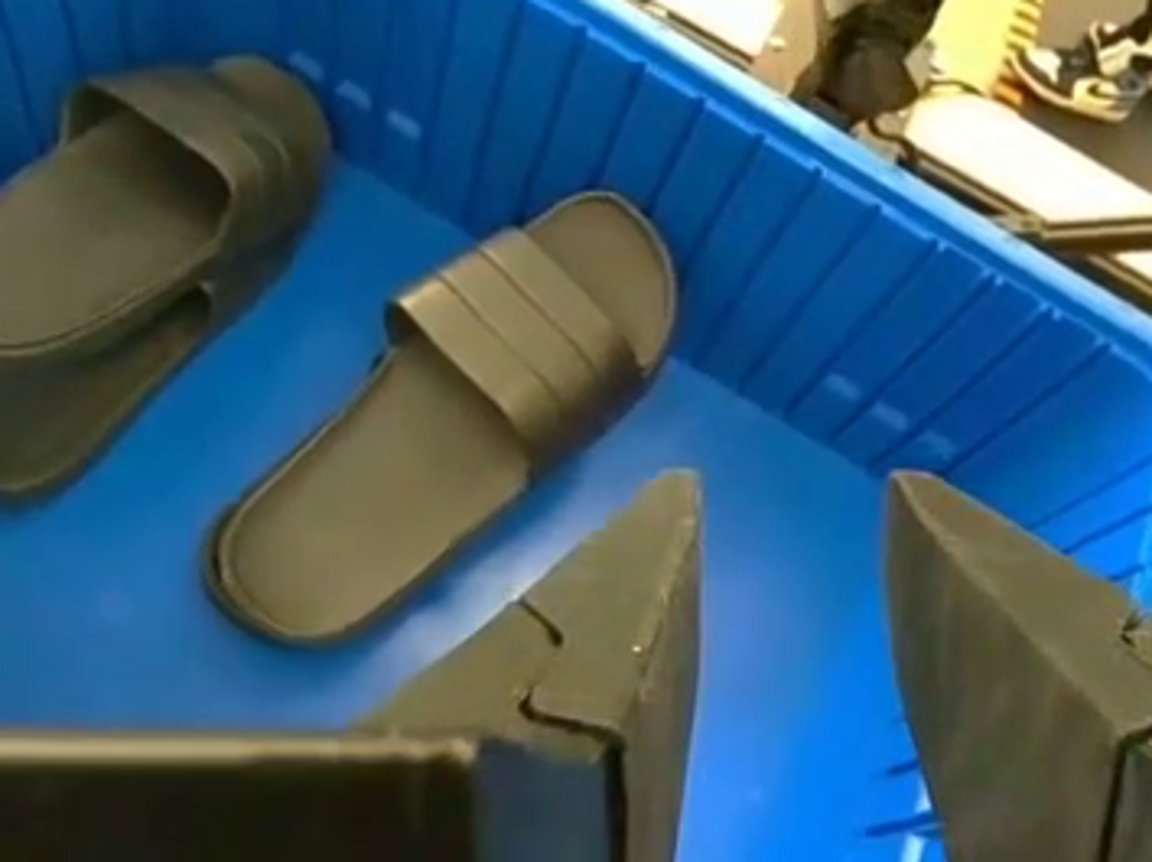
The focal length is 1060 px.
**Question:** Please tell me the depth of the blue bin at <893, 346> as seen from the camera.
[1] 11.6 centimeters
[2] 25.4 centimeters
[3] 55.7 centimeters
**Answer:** 3

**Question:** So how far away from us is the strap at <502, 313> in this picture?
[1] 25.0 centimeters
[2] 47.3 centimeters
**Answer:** 2

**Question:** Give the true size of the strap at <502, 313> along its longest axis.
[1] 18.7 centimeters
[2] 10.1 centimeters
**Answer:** 2

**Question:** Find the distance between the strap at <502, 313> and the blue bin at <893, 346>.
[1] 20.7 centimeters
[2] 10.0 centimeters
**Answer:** 1

